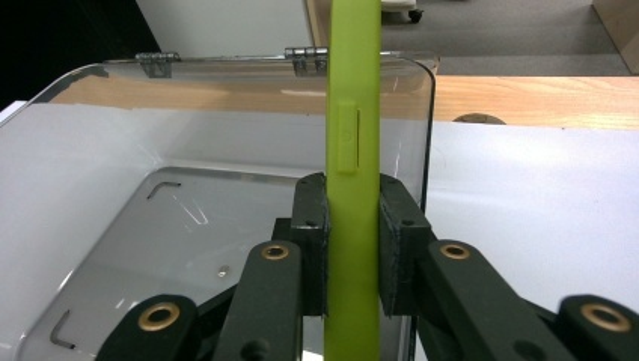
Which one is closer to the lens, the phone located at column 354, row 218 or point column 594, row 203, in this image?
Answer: The phone located at column 354, row 218, it seems.
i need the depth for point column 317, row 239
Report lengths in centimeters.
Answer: Around 8 centimeters.
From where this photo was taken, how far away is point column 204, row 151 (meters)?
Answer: It's roughly 0.28 meters from the lens.
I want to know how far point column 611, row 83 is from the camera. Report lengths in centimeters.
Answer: Close to 29 centimeters.
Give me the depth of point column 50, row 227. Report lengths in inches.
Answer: The camera is 8 inches from point column 50, row 227.
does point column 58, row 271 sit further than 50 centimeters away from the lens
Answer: No
